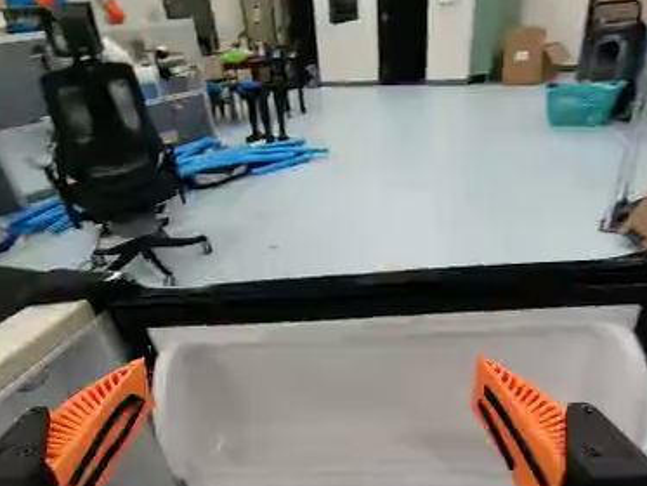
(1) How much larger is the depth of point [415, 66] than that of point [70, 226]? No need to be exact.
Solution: Roughly 396 centimeters farther from the camera.
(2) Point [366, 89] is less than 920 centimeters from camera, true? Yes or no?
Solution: Yes
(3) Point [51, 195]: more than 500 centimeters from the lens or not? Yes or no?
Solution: No
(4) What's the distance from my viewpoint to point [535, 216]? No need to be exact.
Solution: Point [535, 216] sits about 225 centimeters away.
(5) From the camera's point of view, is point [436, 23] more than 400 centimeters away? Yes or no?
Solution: Yes
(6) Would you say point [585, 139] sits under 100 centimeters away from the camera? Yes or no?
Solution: No
